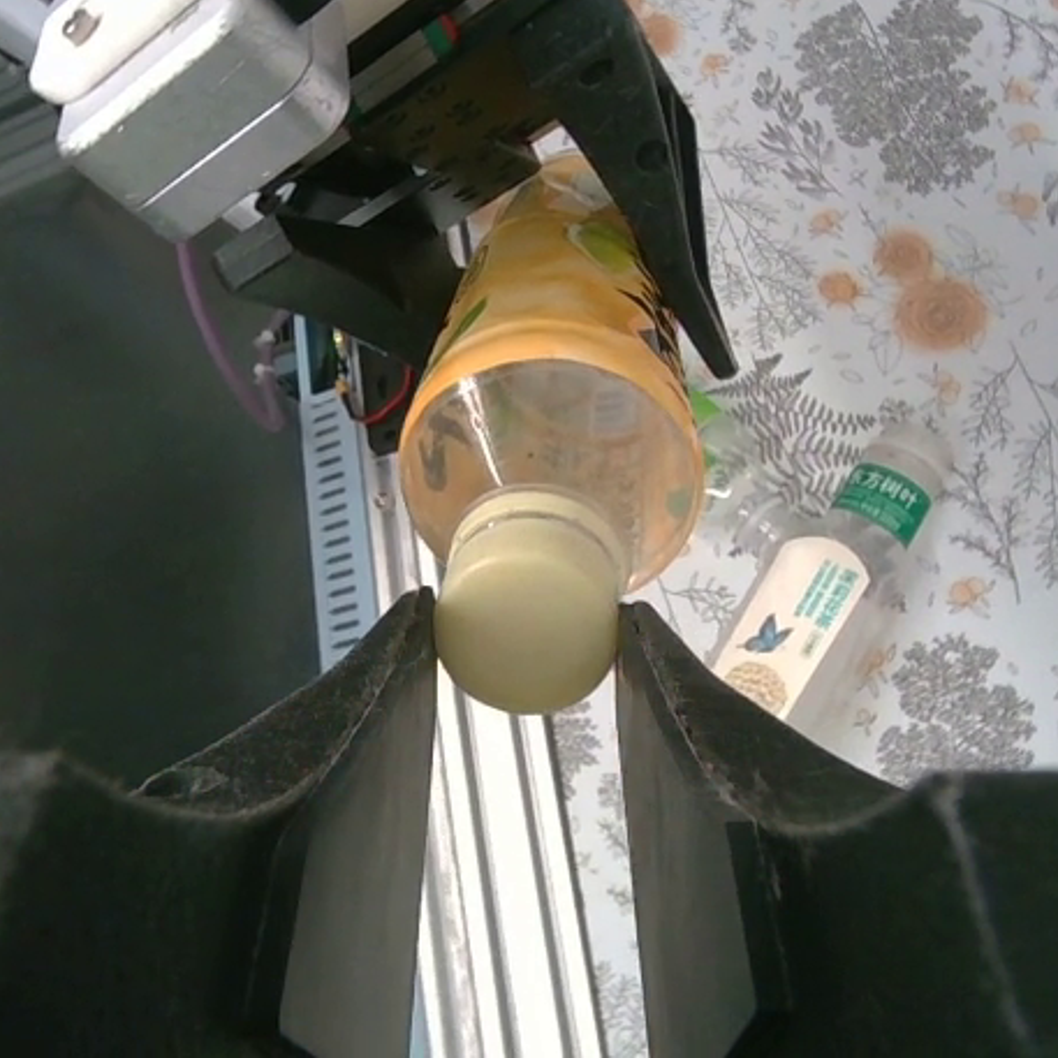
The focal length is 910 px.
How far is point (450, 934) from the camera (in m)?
0.470
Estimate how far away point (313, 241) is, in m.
0.206
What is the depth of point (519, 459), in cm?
17.2
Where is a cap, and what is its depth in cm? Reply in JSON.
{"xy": [538, 561], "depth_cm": 13.8}
